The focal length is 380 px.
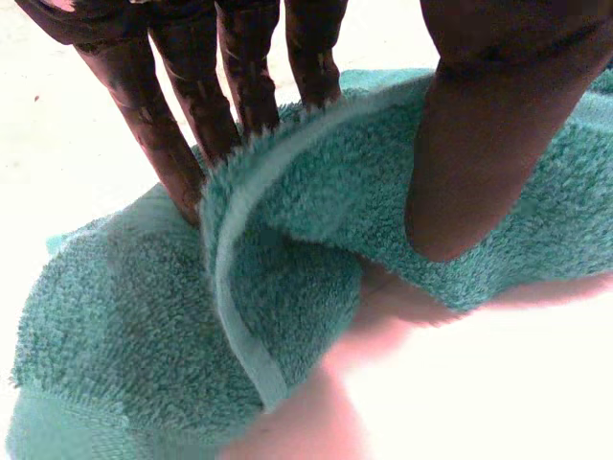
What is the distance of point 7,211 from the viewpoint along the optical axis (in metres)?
0.463

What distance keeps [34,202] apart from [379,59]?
2.016ft

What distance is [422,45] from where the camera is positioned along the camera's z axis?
0.745 metres

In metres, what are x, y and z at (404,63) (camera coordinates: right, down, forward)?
(0.174, -0.303, 0.668)

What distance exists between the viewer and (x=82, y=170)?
1.764 feet

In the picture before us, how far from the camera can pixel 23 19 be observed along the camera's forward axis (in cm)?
47.7

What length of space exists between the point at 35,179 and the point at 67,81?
14.7 cm

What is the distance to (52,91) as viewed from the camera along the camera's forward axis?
1.694 feet

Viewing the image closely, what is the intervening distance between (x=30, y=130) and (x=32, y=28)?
0.131 metres

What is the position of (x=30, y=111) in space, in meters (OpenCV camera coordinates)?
(-0.381, -0.167, 0.512)

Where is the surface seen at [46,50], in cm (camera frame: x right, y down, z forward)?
(-34.9, -24.5, 49.8)

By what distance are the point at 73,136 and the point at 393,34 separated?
61.6 cm

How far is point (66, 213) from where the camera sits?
1.440ft

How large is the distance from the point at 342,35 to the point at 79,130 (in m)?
0.481

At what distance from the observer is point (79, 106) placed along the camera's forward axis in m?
0.537

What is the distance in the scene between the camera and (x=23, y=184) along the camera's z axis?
0.534 m

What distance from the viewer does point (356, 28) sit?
711 mm

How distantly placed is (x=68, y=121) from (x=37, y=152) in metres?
0.062
